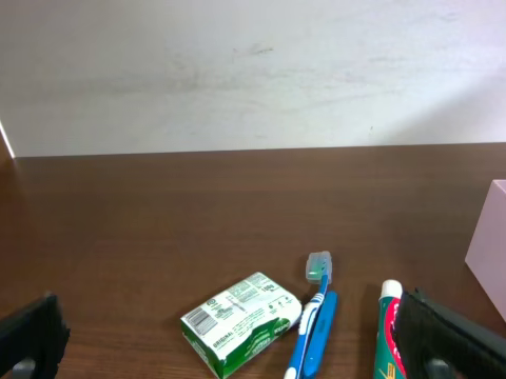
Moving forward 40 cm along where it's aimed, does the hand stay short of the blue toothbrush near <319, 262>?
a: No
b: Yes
a
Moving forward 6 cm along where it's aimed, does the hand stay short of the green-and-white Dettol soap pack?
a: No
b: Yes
b
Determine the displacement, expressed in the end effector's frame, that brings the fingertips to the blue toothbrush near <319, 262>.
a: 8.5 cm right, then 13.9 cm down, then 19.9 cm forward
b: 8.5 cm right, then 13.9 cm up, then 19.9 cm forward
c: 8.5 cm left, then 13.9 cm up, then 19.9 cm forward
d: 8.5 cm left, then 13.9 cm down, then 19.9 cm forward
a
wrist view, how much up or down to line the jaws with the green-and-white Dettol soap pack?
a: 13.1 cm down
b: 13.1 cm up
a
